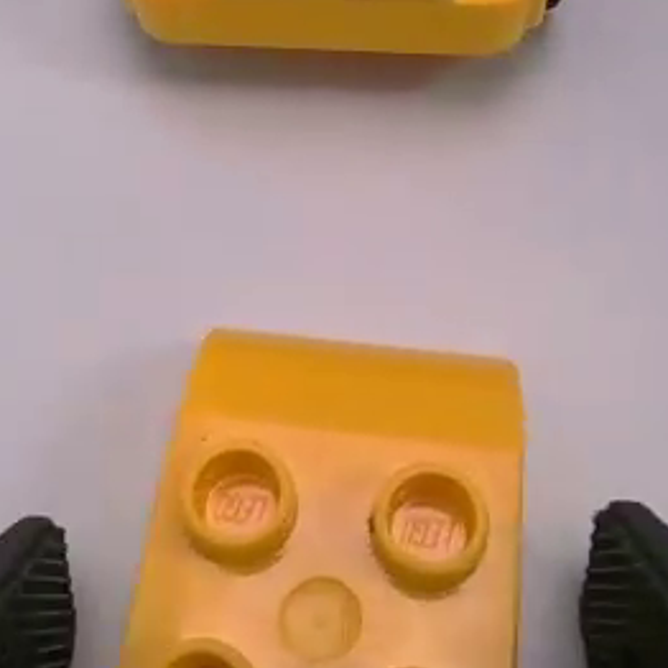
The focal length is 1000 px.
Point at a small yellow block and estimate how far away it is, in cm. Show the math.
Location: (317, 618)
Edge pixels: (142, 569), (519, 582)
Apparent size = sqrt((519 - 142)**2 + (582 - 569)**2) = 377 px
Real size ~ 3.1 cm
Distance from the camera = focal length * real size / apparent size = 1000 * 3.1 / 377 = 8.2 cm
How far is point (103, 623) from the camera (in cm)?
10.0
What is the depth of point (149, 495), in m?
0.107
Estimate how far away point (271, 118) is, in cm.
13.5
